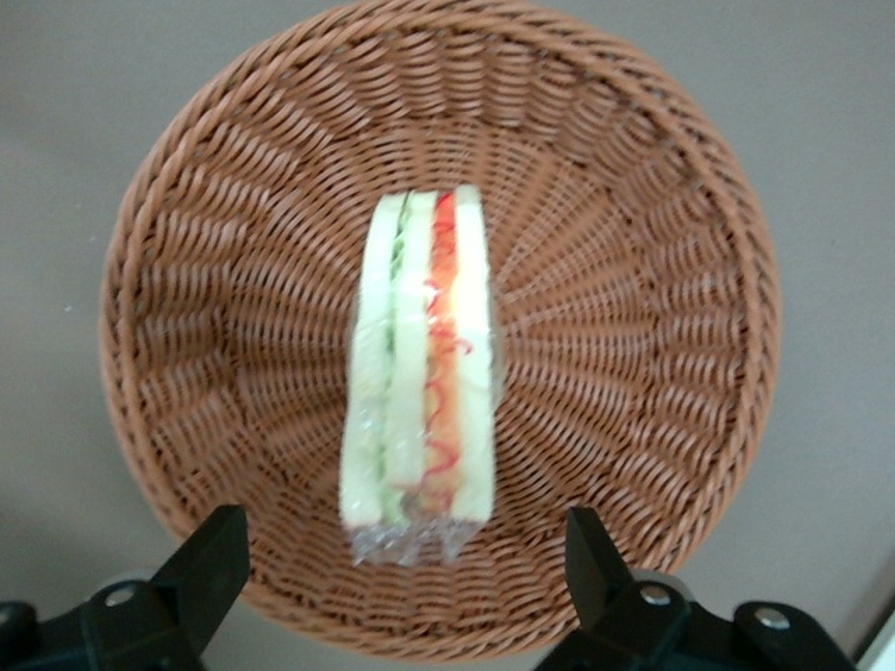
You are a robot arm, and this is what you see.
How wide does the sandwich measure? Roughly is fine. Spell it out.
five centimetres
